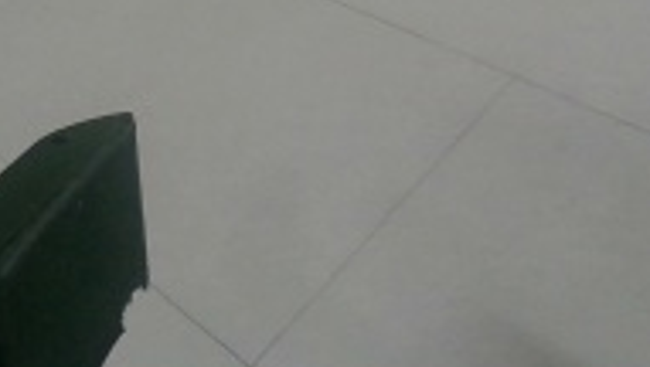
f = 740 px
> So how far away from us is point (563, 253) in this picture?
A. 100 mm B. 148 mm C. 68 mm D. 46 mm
B.
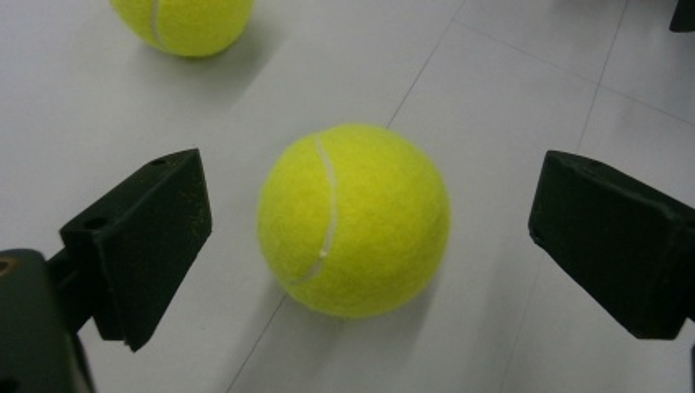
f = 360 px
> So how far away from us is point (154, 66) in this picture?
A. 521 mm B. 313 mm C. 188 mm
C.
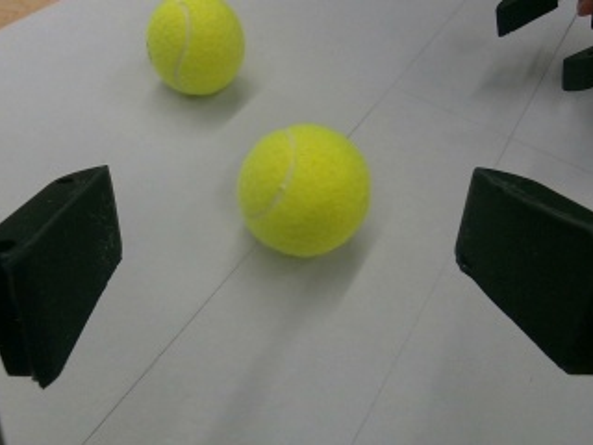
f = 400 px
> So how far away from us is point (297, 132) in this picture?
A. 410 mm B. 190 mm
B.
